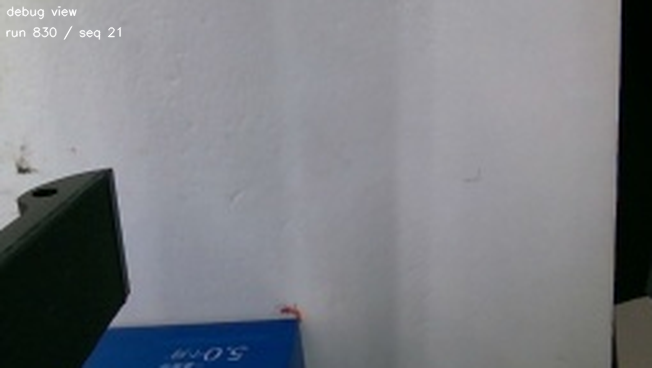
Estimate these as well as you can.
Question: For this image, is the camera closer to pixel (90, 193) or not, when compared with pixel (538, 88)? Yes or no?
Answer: Yes

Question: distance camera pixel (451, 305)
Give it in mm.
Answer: 251

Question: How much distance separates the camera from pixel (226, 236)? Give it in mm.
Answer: 249

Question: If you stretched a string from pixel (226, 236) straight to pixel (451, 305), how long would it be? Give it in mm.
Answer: 106

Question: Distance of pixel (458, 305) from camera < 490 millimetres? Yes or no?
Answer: Yes

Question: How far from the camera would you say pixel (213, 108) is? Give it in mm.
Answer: 234

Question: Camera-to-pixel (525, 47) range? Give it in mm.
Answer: 220

